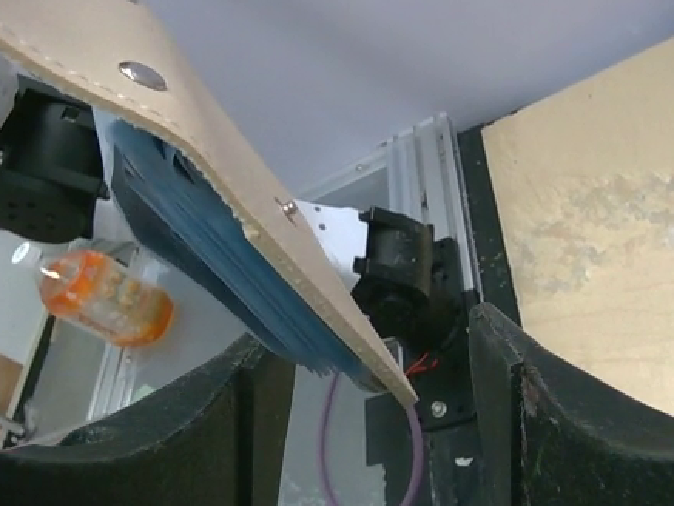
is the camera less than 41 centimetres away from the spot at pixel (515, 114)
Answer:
no
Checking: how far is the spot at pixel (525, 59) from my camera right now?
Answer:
Approximately 66.9 centimetres.
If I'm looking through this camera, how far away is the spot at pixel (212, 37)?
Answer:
I'd say 67.0 centimetres.
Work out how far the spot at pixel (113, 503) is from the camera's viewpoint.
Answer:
It's 5.3 centimetres away.
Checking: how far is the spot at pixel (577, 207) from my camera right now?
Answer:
Close to 56.6 centimetres.
